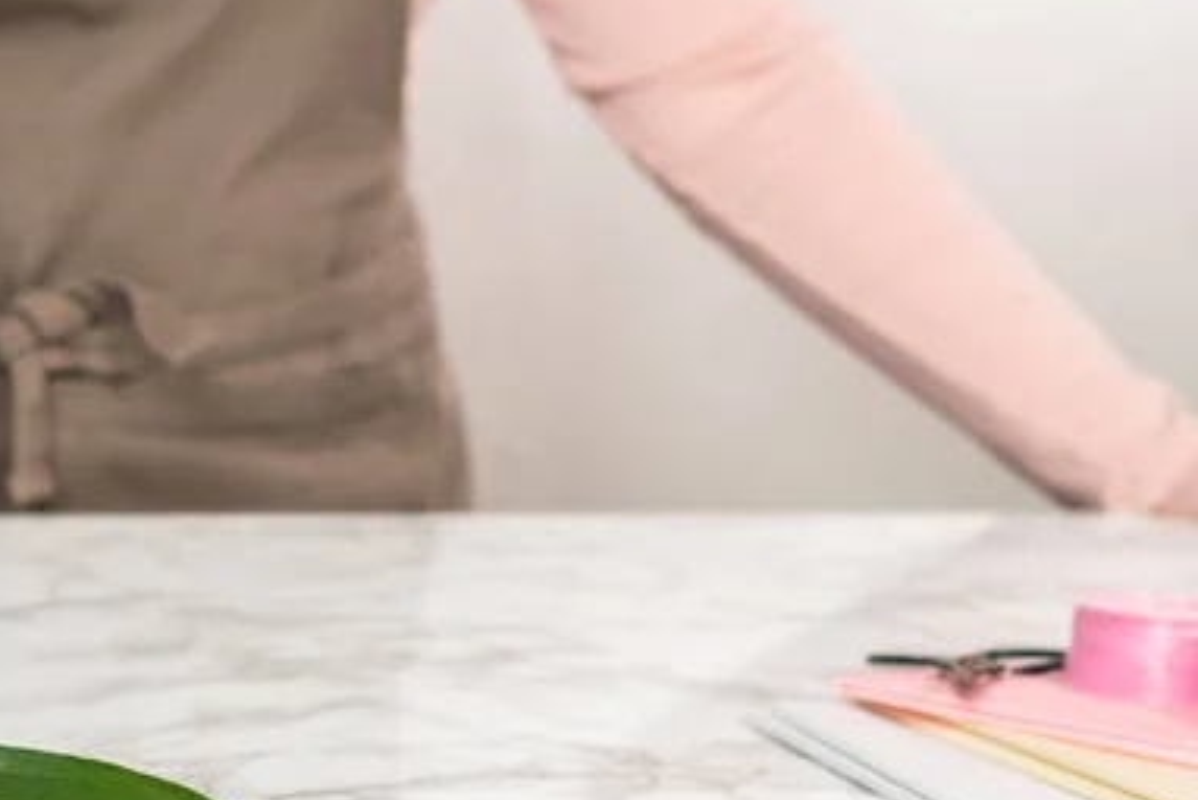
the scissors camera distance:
1.34 m
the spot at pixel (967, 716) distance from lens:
1.29 m
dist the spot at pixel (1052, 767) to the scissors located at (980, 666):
0.11 m
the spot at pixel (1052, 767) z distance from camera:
1.23 m
